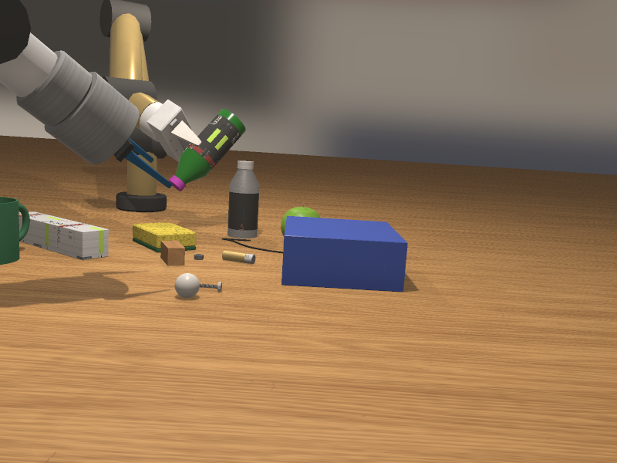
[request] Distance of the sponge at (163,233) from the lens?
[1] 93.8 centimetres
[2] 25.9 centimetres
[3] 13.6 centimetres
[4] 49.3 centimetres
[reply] [1] 93.8 centimetres
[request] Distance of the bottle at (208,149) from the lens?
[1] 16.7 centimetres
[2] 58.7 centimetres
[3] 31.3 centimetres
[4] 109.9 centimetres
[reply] [4] 109.9 centimetres
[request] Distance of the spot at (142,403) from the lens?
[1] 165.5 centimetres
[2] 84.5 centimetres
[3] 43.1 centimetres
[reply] [3] 43.1 centimetres
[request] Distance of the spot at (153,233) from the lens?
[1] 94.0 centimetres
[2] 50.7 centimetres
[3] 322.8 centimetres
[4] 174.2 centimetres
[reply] [1] 94.0 centimetres
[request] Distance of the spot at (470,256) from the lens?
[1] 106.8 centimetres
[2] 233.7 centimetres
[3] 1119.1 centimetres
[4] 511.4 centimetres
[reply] [1] 106.8 centimetres
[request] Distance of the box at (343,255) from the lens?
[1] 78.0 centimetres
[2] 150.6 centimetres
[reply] [1] 78.0 centimetres
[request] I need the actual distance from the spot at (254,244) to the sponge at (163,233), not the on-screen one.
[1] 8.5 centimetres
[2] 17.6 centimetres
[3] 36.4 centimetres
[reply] [2] 17.6 centimetres
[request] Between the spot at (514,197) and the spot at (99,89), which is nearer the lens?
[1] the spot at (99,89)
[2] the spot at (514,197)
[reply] [1] the spot at (99,89)
